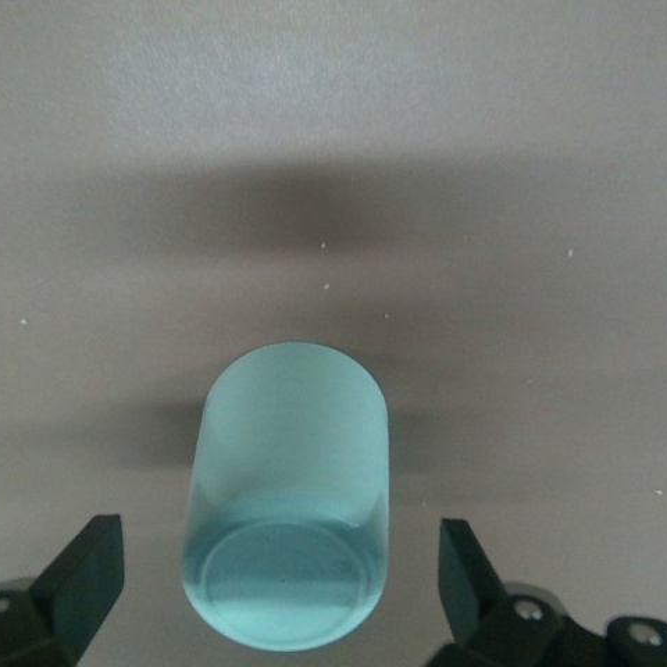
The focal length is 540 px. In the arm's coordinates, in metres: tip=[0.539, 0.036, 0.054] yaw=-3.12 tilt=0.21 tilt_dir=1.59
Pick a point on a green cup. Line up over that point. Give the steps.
Green cup: pixel (286, 520)
Spot straight below the gripper: (286, 531)
Error right in the picture ≈ 0.003 m
Error up in the picture ≈ 0.024 m
Picture right, in the arm's axes = (cos(yaw), sin(yaw)) = (cos(-3.12), sin(-3.12)) = (-1.000, -0.022)
Picture up, in the arm's axes = (-sin(yaw), cos(yaw)) = (0.022, -1.000)
Move = error right × picture right + error up × picture up = 0.003 × (-1.000, -0.022) + 0.024 × (0.022, -1.000) = (-0.002, -0.024) m
New position = tip + move = (0.539, 0.036) + (-0.002, -0.024) = (0.537, 0.012) m
Length of the move = √((-0.002)² + (-0.024)²) = 0.024 m
Already lined up (within 0.02 m)? 0.024 ≥ 0.02, so no
